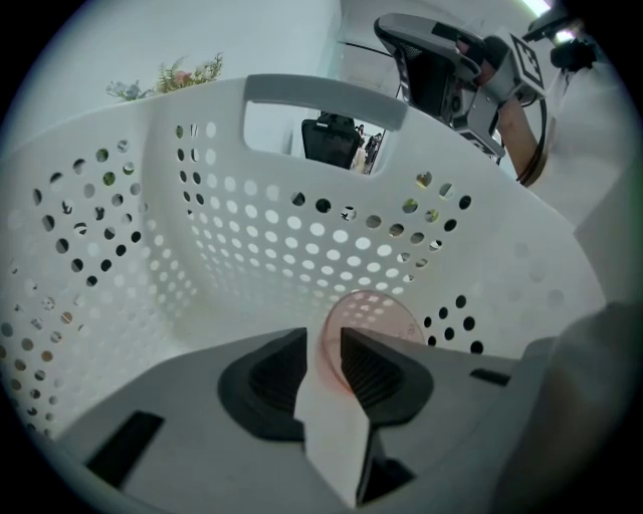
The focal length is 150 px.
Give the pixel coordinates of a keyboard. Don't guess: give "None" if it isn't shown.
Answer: None
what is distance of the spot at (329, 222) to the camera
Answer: The depth of the spot at (329, 222) is 3.7 inches.
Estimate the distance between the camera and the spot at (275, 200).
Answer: The spot at (275, 200) lies at roughly 3.5 inches from the camera.
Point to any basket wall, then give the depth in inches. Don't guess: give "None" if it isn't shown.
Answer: (251, 231), 4.2 inches
